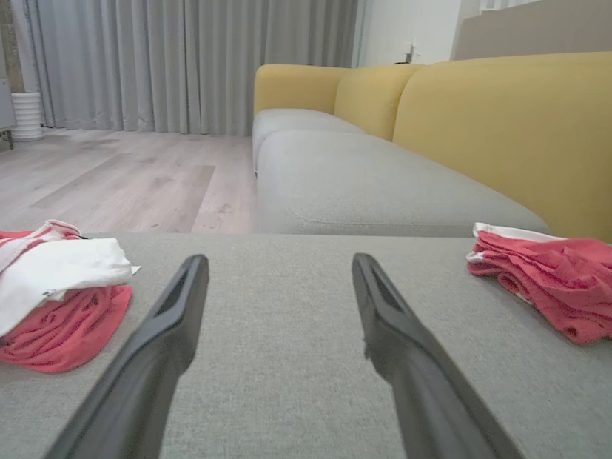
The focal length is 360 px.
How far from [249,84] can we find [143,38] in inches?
42.09

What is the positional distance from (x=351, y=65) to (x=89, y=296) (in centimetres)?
387.5

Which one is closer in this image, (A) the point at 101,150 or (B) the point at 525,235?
(B) the point at 525,235

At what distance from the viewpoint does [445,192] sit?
80.0 centimetres

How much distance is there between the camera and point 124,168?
2.19 m

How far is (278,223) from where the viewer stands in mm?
731

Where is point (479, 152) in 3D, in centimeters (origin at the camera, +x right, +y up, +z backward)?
(50.1, 22.5, -108.5)

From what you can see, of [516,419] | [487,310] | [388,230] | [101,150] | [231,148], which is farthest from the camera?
[231,148]

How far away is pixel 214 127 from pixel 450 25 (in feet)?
8.12

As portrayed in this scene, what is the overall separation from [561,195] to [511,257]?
0.58 metres

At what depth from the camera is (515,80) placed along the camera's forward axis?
0.97m

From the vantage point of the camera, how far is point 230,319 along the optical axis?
0.29 metres

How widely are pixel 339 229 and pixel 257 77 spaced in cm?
251.5

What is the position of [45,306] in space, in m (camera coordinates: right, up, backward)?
(-0.183, -0.054, -0.238)

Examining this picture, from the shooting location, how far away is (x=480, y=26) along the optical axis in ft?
5.37

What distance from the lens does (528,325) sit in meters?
0.32

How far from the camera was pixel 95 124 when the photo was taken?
11.408 feet

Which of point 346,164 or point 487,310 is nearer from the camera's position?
point 487,310

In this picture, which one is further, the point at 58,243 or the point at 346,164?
the point at 346,164

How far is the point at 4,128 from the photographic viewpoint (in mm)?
2306

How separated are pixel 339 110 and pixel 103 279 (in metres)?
2.63

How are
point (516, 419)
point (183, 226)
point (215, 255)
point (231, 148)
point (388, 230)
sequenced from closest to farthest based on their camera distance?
point (516, 419) < point (215, 255) < point (388, 230) < point (183, 226) < point (231, 148)

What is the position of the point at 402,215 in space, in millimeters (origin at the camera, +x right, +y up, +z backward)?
(181, 26, -694)
